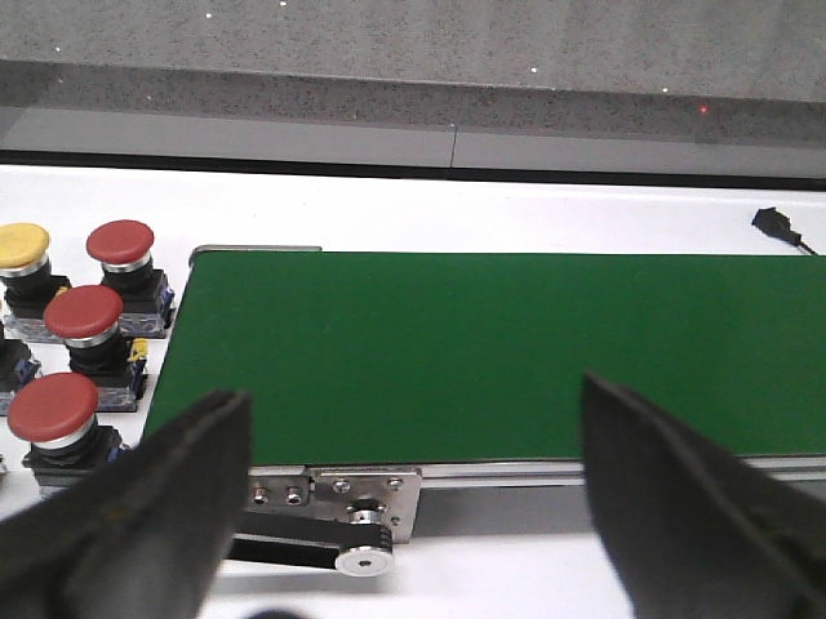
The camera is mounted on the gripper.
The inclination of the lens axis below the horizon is 45°.
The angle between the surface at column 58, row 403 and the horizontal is 2°.
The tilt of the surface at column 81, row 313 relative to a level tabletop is 2°.
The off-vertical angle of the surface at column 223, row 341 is 88°.
